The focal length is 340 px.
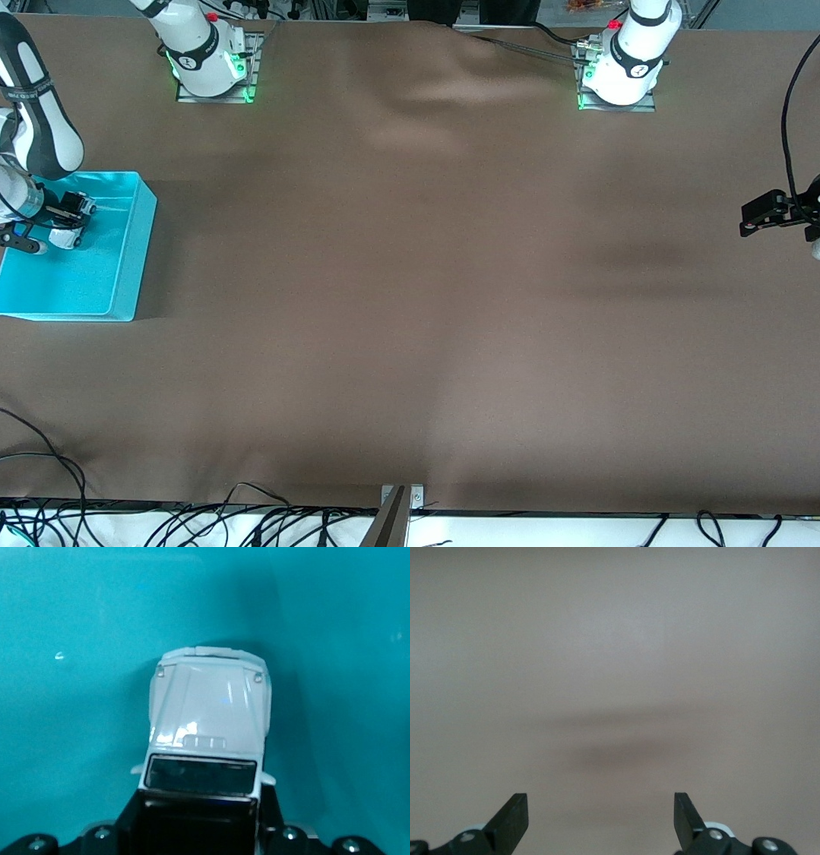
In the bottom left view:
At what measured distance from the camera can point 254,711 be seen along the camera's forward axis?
5.04 inches

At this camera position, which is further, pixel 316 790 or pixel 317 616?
pixel 316 790

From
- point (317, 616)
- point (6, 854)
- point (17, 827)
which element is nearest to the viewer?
point (6, 854)

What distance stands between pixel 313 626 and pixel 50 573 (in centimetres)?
12.1

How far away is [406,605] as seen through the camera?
0.304ft

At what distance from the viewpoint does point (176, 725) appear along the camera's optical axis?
12.9cm

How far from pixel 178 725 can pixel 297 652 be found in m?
0.082

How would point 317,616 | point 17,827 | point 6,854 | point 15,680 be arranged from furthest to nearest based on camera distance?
point 17,827
point 15,680
point 317,616
point 6,854

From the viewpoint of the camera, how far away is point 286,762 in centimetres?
20.5

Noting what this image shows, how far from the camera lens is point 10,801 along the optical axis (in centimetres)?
18.9

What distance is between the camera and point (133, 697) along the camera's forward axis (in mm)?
178

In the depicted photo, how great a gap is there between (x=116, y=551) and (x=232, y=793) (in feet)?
0.382

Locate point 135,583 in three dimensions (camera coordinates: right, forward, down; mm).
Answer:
(-33, 159, -55)

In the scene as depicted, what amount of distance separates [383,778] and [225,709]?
7.4 centimetres

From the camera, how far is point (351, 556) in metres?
0.109

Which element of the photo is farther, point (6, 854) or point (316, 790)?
point (316, 790)

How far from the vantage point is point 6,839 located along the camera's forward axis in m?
0.197

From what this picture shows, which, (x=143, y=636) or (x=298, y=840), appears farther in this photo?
(x=143, y=636)

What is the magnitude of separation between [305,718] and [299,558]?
91 mm

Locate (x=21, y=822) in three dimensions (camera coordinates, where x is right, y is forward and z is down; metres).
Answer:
(-0.099, 0.194, 0.066)

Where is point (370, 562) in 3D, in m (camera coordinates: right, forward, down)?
(0.052, 0.101, -0.044)

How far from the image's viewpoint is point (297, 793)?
0.703ft

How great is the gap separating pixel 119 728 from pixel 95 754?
20mm
